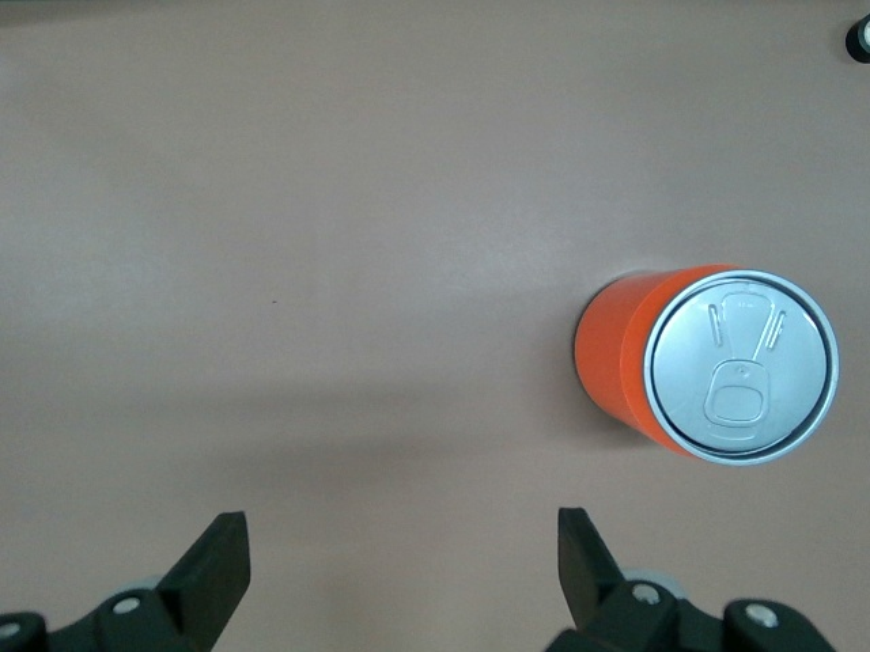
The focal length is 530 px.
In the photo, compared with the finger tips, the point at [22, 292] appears higher.
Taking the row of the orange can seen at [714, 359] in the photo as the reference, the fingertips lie below it.
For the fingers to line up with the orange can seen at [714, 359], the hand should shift 24.4 centimeters to the right.
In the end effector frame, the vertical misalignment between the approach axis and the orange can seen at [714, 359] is 0.2 centimeters up.
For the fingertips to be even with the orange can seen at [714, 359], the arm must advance 27.4 centimeters.
